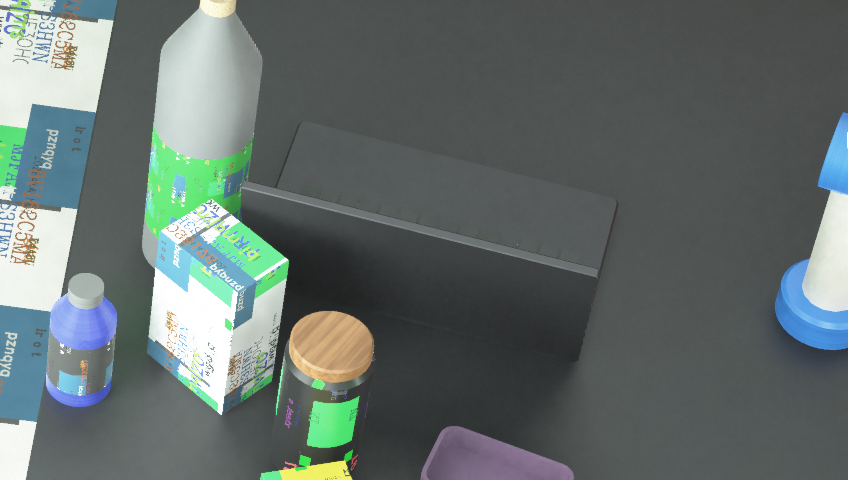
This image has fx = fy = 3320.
Which lies at the greater depth: the bottle located at column 202, row 119 or the spot at column 96, row 71? Answer in a sentence.
Answer: Between the spot at column 96, row 71 and the bottle located at column 202, row 119, the one that lies farther from the camera is the spot at column 96, row 71.
depth from camera for the box located at column 216, row 306
Answer in a sentence.
Answer: Seen from the camera, the box located at column 216, row 306 lies at a depth of 2.80 meters.
Give me the range from the camera to the jar located at column 323, row 392. Answer in a sentence.
Answer: In this image, the depth of the jar located at column 323, row 392 is roughly 2.74 meters.
I want to know how far the spot at column 836, row 114 is from the camera. Answer in a sentence.
Answer: Looking through the camera, the spot at column 836, row 114 is about 3.25 meters away.
Next: depth of the spot at column 47, row 284 minus depth of the spot at column 817, row 476. Answer in a sentence.
Answer: Seen from the camera, the spot at column 47, row 284 lies further off than the spot at column 817, row 476 by about 0.94 meters.
